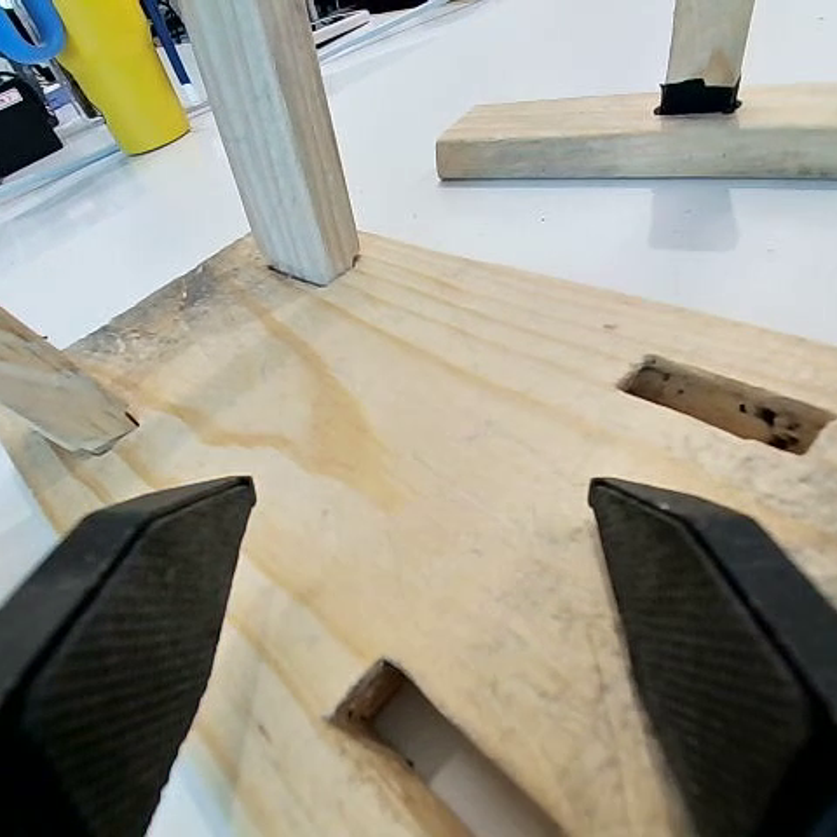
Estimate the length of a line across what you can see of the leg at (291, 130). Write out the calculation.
Physical span ≈ 4.1 cm
Edge pixels: (225, 151), (331, 118)
Span in the image = √((331 − 225)² + (151 − 118)²) = 111 px
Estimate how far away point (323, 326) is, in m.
0.178
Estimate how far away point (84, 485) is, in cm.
14.0
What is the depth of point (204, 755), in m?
0.090
